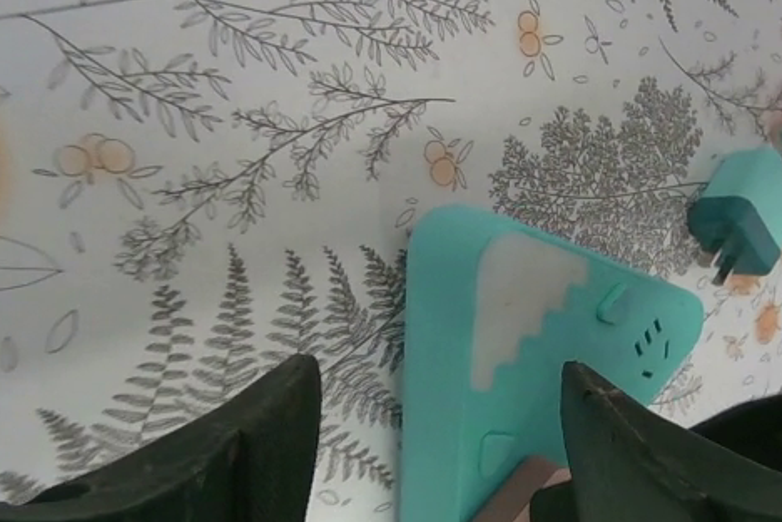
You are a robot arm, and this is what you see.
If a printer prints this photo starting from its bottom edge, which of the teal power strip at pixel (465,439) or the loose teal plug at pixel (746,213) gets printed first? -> The teal power strip.
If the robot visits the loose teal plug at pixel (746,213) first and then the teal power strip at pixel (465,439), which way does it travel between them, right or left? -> Left.
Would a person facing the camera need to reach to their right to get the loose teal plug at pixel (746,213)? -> No.
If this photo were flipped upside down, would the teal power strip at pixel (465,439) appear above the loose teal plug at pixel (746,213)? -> Yes.
